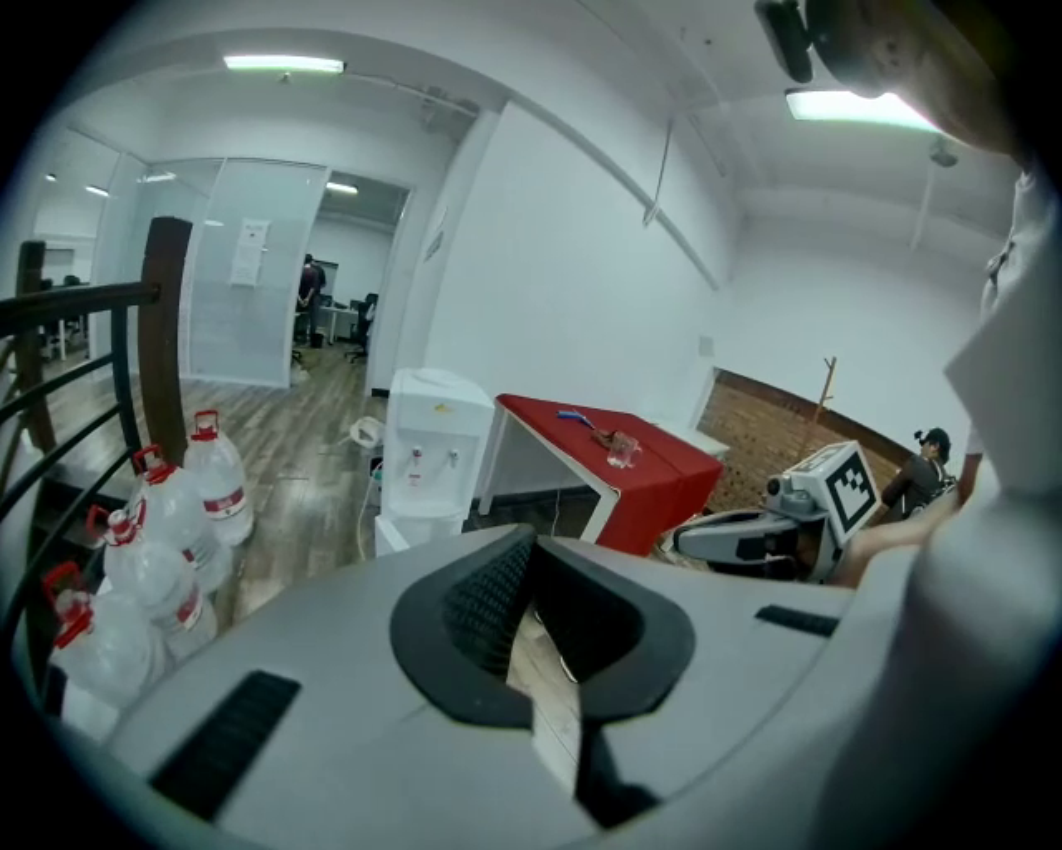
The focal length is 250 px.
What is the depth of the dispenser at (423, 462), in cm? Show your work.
Actual size ≈ 29.5 cm
Edges: (383, 458), (480, 470)
Apparent size = √((480 − 383)² + (470 − 458)²) = 98 px
Depth = focal length × actual size ÷ apparent size = 250 × 29.5 ÷ 98 = 75.3 cm
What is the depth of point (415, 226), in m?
2.142
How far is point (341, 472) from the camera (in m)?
1.358
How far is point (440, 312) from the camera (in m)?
0.951
